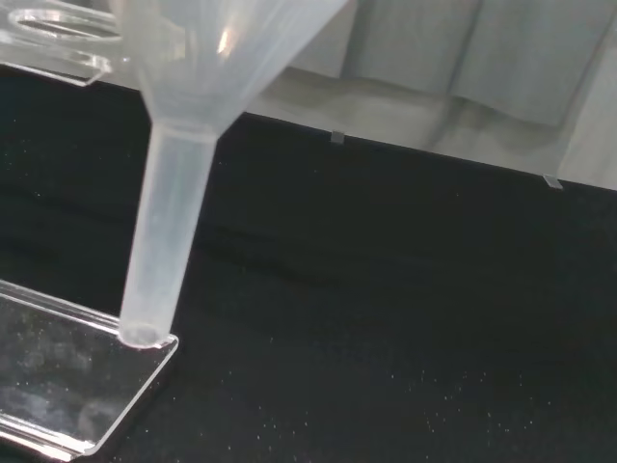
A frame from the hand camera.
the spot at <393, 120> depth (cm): 116.2
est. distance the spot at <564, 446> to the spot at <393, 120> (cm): 88.0
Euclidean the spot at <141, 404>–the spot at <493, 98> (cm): 97.6
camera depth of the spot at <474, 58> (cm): 109.6
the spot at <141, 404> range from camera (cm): 32.1
